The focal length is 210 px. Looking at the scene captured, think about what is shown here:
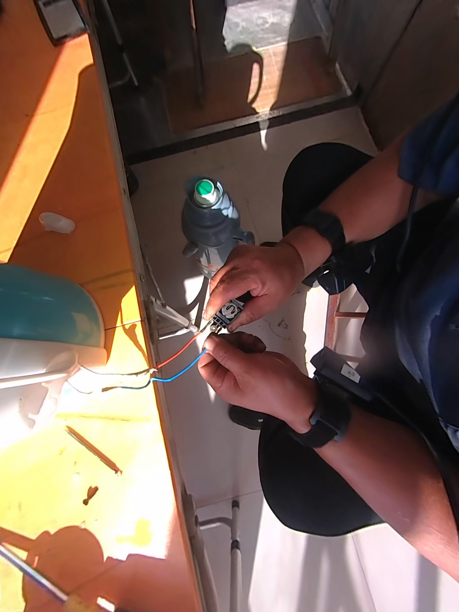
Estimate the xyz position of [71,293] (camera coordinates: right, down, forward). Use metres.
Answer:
(-0.175, -0.014, 0.231)

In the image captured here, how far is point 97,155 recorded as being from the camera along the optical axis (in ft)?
0.943

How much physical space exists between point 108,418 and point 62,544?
0.390ft

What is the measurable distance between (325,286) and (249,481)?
30.59 inches

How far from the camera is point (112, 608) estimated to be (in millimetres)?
187

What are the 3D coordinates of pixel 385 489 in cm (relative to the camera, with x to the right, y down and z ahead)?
(15.4, 18.1, 20.6)

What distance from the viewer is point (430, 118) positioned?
8.89 inches

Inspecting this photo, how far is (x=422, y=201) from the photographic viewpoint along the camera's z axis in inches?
10.70

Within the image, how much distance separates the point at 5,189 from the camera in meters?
0.283

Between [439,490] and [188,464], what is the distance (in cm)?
73.0

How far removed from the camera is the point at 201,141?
3.028 ft

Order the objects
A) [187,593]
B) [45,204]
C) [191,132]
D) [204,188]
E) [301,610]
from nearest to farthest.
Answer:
[187,593]
[45,204]
[204,188]
[301,610]
[191,132]

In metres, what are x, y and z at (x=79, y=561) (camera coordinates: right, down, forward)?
(-0.144, 0.245, 0.200)

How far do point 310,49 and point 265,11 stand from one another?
1.108 ft

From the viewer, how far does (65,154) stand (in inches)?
11.41

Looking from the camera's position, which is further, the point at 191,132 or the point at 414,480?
the point at 191,132

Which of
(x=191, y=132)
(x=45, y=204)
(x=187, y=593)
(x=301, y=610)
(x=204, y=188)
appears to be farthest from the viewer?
(x=191, y=132)

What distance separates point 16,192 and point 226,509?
91.7 cm

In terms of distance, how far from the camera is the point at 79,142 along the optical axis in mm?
292

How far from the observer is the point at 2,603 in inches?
7.69

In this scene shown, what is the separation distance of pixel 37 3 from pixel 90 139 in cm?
29.2

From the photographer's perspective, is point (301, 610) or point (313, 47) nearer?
point (301, 610)

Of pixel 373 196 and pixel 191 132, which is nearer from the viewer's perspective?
pixel 373 196
